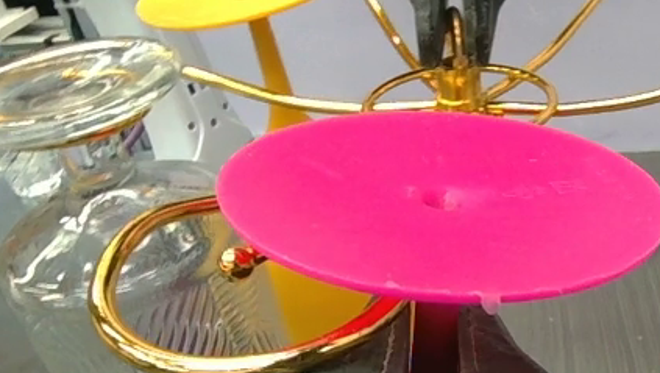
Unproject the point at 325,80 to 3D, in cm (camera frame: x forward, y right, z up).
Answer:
(86.2, -0.2, 13.2)

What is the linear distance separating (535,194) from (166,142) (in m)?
0.45

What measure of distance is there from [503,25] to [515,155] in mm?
691

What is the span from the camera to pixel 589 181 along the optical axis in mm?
106

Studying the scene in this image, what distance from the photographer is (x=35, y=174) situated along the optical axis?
2.913 feet

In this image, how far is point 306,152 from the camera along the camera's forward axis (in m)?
0.12

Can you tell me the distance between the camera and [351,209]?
0.327ft

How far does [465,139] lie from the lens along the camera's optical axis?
0.12m

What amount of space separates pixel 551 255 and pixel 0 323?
0.70 metres

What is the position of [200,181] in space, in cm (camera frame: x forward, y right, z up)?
(51.9, -9.2, 0.3)

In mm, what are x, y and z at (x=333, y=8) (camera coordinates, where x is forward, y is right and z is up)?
(807, 8, 207)

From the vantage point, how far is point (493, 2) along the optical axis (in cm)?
17.3

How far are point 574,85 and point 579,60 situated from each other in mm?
32

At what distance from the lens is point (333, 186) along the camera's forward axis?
0.10 meters

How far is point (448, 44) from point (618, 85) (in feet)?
2.20

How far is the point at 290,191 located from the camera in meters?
0.10

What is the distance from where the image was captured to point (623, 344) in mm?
501
